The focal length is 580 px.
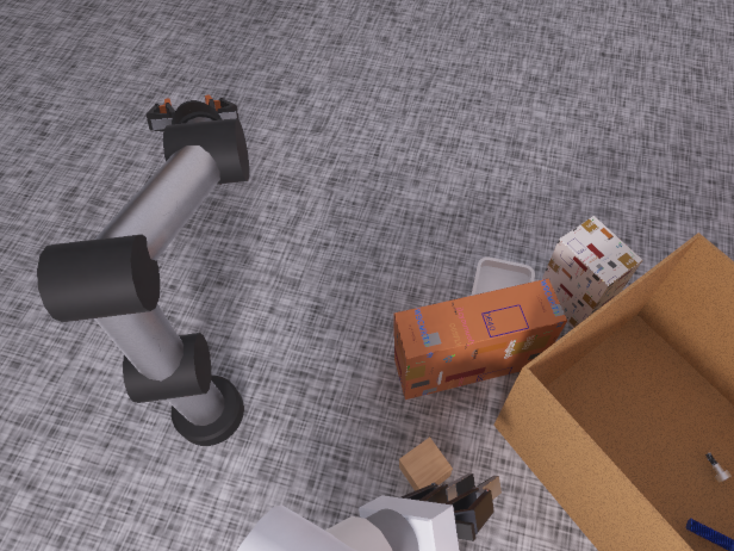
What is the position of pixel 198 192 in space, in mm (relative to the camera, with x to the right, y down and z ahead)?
(-174, -86, 615)

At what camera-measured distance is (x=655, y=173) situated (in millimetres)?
1026

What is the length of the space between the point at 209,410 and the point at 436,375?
0.302 meters

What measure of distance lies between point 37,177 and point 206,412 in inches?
23.97

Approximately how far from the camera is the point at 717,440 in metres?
0.780

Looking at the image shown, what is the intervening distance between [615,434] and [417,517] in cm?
40.2

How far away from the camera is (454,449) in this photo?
79.7 cm

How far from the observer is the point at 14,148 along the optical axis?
111.9 centimetres

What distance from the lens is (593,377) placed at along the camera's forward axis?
0.835 m

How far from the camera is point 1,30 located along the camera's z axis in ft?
4.252

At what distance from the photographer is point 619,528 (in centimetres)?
63.1

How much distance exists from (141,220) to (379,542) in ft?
1.183

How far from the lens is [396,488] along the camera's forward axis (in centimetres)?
77.6

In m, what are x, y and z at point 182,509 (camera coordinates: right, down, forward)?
(-0.240, 0.307, 0.778)
